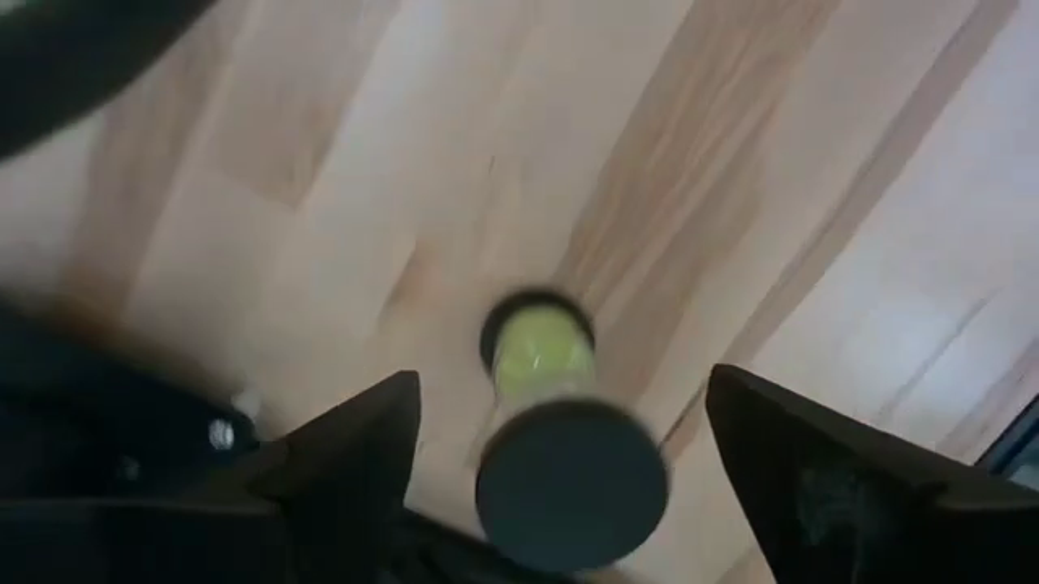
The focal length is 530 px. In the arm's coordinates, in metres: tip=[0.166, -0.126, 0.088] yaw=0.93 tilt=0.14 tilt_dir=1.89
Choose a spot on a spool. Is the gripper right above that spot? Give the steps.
Spool: pixel (560, 425)
Going straight down, the gripper lands at: (528, 283)
Error right in the image ≈ 0.000 m
Error up in the image ≈ -0.013 m
Image right, in the arm's axes = (cos(yaw), sin(yaw)) = (cos(0.93), sin(0.93)) = (0.598, 0.802)
Image up, in the arm's axes = (-sin(yaw), cos(yaw)) = (-0.802, 0.598)
Move = error right × image right + error up × image up = 0.000 × (0.598, 0.802) + (-0.013) × (-0.802, 0.598) = (0.010, -0.008) m
New position = tip + move = (0.166, -0.126) + (0.010, -0.008) = (0.176, -0.134) m
Distance to move = √(0.010² + (-0.008)²) = 0.013 m
Lined up (within 0.02 m)? 0.013 < 0.02, so yes
